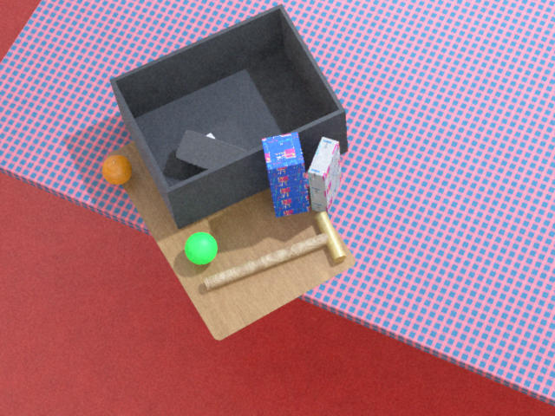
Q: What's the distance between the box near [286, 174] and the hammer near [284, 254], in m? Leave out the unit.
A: 0.19
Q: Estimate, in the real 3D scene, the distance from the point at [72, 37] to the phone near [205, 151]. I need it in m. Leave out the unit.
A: 0.47
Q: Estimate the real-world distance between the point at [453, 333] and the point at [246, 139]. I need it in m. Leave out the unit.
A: 0.62
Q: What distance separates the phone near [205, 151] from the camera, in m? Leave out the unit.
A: 3.10
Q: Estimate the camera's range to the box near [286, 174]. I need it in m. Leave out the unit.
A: 2.92
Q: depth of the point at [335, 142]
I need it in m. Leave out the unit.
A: 2.95
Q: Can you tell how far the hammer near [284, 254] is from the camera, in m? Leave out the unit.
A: 3.01
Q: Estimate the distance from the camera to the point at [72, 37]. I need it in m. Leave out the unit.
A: 3.32
